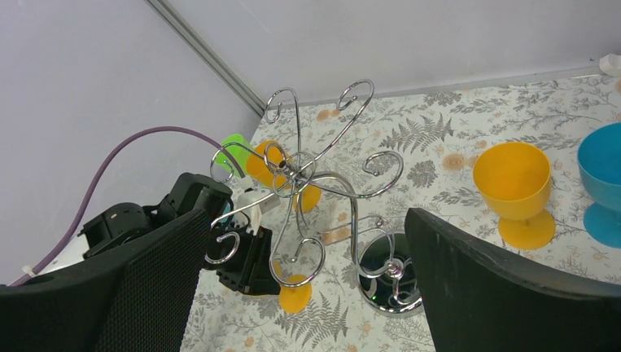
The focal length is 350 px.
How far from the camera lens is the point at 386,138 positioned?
0.774 meters

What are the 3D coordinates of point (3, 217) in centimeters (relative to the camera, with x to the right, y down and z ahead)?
(-57.4, 7.8, 64.9)

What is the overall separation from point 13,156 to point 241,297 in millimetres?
519

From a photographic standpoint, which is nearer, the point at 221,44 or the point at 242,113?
the point at 221,44

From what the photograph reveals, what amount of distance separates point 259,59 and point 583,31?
68.6 cm

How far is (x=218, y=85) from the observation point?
3.311 feet

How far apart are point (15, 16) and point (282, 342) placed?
0.786 meters

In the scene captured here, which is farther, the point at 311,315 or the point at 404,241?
the point at 311,315

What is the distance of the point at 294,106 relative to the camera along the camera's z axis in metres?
1.029

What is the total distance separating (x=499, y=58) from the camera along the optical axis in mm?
669

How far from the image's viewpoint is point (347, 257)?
66.8cm

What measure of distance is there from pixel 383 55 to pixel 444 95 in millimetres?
158

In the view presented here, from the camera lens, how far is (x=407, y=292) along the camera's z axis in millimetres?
557

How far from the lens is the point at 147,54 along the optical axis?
84.7cm

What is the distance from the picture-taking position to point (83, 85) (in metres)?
0.743

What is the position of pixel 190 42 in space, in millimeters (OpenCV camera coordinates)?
(-316, -352, 922)

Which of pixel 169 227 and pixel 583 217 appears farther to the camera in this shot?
pixel 583 217

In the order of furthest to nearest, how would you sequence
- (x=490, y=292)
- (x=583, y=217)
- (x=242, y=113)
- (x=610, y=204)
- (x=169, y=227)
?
1. (x=242, y=113)
2. (x=583, y=217)
3. (x=610, y=204)
4. (x=169, y=227)
5. (x=490, y=292)

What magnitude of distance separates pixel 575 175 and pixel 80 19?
970 mm

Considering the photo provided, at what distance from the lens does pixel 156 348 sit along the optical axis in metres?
0.101

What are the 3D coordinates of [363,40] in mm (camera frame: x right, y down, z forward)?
(112, -288, 745)

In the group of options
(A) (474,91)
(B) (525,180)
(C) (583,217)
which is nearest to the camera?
(B) (525,180)

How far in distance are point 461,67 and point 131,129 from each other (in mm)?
748
